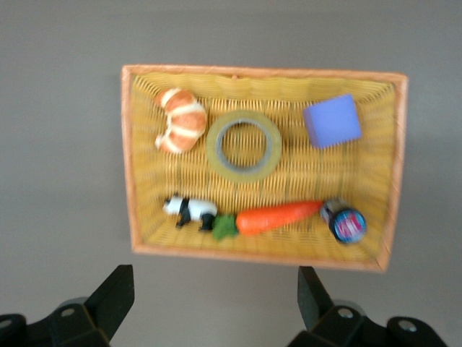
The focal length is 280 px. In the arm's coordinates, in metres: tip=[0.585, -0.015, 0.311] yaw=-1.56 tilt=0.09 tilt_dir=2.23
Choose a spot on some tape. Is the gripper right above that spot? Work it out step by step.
Tape: at (236, 173)
Going straight down, the gripper lands at: (241, 186)
Error right in the image: about -0.006 m
Error up in the image: about 0.027 m
Image right, in the arm's axes = (cos(yaw), sin(yaw)) = (cos(-1.56), sin(-1.56)) = (0.011, -1.000)
Image up, in the arm's axes = (-sin(yaw), cos(yaw)) = (1.000, 0.011)
Move = error right * image right + error up * image up = -0.006 * (0.011, -1.000) + 0.027 * (1.000, 0.011) = (0.027, 0.006) m
Goal = tip + move = (0.585, -0.015) + (0.027, 0.006) = (0.612, -0.009) m
Length of the move = sqrt(0.027^2 + 0.006^2) = 0.028 m
Lined up (within 0.02 m)? 0.028 >= 0.02, so no
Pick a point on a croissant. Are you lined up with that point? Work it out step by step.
Croissant: at (186, 116)
Going straight down, the gripper lands at: (241, 186)
Error right in the image: about -0.077 m
Error up in the image: about 0.115 m
Image right, in the arm's axes = (cos(yaw), sin(yaw)) = (cos(-1.56), sin(-1.56)) = (0.011, -1.000)
Image up, in the arm's axes = (-sin(yaw), cos(yaw)) = (1.000, 0.011)
Move = error right * image right + error up * image up = -0.077 * (0.011, -1.000) + 0.115 * (1.000, 0.011) = (0.114, 0.078) m
Goal = tip + move = (0.585, -0.015) + (0.114, 0.078) = (0.699, 0.063) m
Length of the move = sqrt(0.114^2 + 0.078^2) = 0.138 m
Lined up (within 0.02 m)? 0.138 >= 0.02, so no
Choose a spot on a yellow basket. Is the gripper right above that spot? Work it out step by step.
Yellow basket: at (359, 170)
Going straight down, the gripper lands at: (241, 186)
Error right in the image: about 0.191 m
Error up in the image: about 0.027 m
Image right, in the arm's axes = (cos(yaw), sin(yaw)) = (cos(-1.56), sin(-1.56)) = (0.011, -1.000)
Image up, in the arm's axes = (-sin(yaw), cos(yaw)) = (1.000, 0.011)
Move = error right * image right + error up * image up = 0.191 * (0.011, -1.000) + 0.027 * (1.000, 0.011) = (0.029, -0.191) m
Goal = tip + move = (0.585, -0.015) + (0.029, -0.191) = (0.614, -0.206) m
Length of the move = sqrt(0.029^2 + (-0.191)^2) = 0.193 m
Lined up (within 0.02 m)? 0.193 >= 0.02, so no
